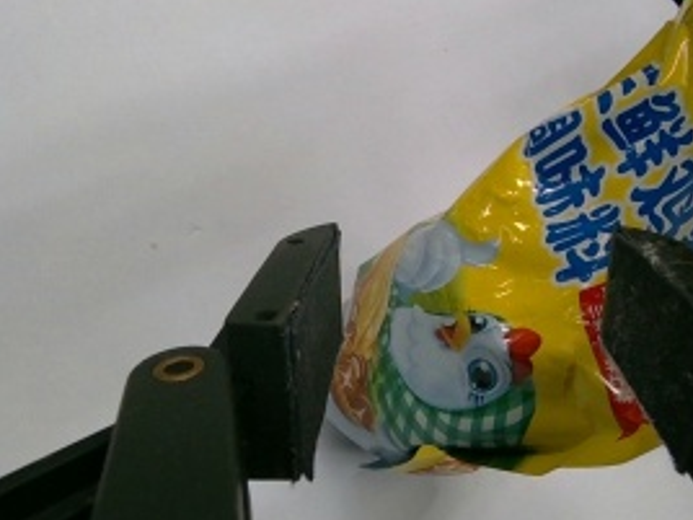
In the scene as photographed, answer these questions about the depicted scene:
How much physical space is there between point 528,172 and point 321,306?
0.328 feet

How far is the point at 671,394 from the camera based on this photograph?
76 mm

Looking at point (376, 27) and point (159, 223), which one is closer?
point (159, 223)

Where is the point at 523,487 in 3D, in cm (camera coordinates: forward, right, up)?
(24.0, 7.9, -10.1)

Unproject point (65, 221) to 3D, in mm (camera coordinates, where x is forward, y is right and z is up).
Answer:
(222, -102, 14)

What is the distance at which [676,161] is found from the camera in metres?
0.13

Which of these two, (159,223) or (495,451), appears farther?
(159,223)

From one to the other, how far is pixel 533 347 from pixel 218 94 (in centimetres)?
19.7

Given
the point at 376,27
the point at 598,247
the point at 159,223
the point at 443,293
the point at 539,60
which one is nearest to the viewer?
the point at 598,247

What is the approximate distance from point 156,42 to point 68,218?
98mm

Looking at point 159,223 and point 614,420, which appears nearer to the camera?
point 614,420

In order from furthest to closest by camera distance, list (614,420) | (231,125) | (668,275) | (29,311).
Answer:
1. (231,125)
2. (29,311)
3. (614,420)
4. (668,275)

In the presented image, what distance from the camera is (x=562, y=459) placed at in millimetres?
128

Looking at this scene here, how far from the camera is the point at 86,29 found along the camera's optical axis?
26.0cm

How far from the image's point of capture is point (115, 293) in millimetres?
216

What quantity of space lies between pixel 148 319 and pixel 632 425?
16.9cm

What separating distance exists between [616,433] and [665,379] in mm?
47

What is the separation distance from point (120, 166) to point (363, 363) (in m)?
0.13

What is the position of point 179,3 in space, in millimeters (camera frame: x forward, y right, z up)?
(285, -80, 125)

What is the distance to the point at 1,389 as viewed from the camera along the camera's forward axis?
192 millimetres

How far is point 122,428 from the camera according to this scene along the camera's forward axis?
6.4 cm

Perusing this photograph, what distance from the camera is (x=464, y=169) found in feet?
1.01

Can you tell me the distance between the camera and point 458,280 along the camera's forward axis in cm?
16.1
